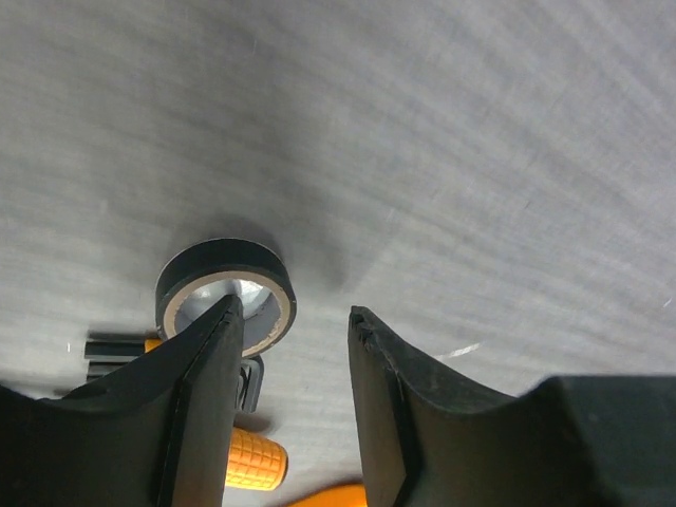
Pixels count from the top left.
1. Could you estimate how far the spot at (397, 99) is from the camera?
4.7 inches
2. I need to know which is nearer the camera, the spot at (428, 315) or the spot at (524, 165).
the spot at (524, 165)
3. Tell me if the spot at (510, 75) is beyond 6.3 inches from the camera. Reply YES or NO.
NO
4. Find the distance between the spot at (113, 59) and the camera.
3.6 inches
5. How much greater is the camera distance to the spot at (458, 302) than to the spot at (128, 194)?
2.8 inches
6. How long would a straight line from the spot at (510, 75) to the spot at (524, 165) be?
1.3 inches
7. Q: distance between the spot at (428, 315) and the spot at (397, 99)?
3.6 inches
